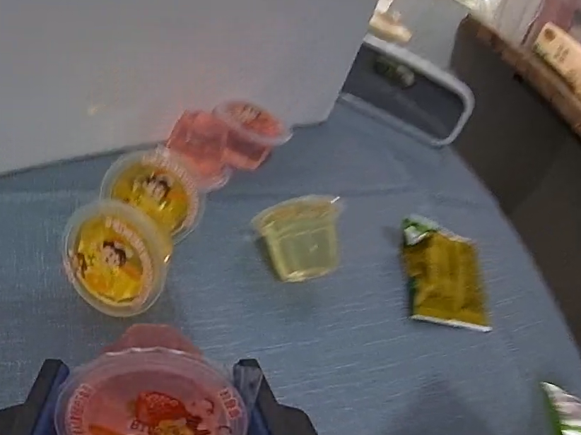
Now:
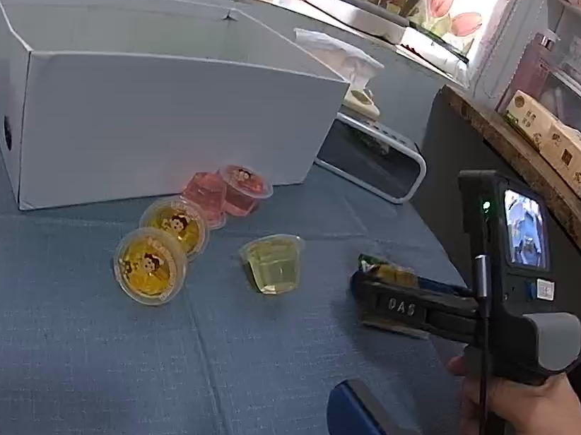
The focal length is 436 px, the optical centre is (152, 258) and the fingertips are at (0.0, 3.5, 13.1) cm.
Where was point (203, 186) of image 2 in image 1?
[195, 130]
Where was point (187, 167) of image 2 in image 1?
[171, 107]
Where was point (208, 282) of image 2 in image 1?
[207, 271]
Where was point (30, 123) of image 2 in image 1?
out of view
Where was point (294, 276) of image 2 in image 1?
[329, 254]
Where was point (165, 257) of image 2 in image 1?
[133, 245]
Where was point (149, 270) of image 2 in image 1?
[112, 265]
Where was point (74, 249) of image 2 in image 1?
[9, 237]
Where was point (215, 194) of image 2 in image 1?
[213, 141]
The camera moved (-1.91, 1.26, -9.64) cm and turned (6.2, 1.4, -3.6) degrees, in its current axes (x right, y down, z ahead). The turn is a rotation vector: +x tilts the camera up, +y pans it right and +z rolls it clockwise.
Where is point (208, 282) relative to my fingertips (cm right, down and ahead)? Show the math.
In image 1: (207, 271)
Lens distortion: small
Without the rotation = (207, 271) rotated by (-6.2, -1.4, 3.6) degrees = (194, 322)
Shift in y = 322 - 282 = 40 px
Pixels from centre = 322 - 258 = 64 px
Depth = (focal length * move down - pixels from centre * move ahead) / shift = (436 * 1.26 - 64 * (-9.64)) / 40 = (549.36 - (-616.96)) / 40 = 1166.32 / 40 = 29.2 cm
Right of the camera = (x - centre x) * depth / focal length = (208 - 152) * 29.2 / 436 = 3.8 cm
Down from the camera = (y - centre y) * depth / focal length = (282 - 258) * 29.2 / 436 = 1.6 cm
From the fingertips = (right, down, depth) - fingertips = (3.8, 1.6, 29.2) - (0.0, 3.5, 13.1) = (3.8, -1.9, 16.1) cm
Would closing now pinch that exact spot? no
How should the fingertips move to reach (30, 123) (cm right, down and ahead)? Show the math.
In image 1: out of view, so can't triangulate
Depth ≈ 25.7 cm
Right of the camera ≈ -7.7 cm
Down from the camera ≈ -8.4 cm
From the fingertips = (right, down, depth) - fingertips = (-7.7, -8.4, 25.7) - (0.0, 3.5, 13.1) = (-7.7, -11.9, 12.6) cm
Would closing now pinch that exact spot? no
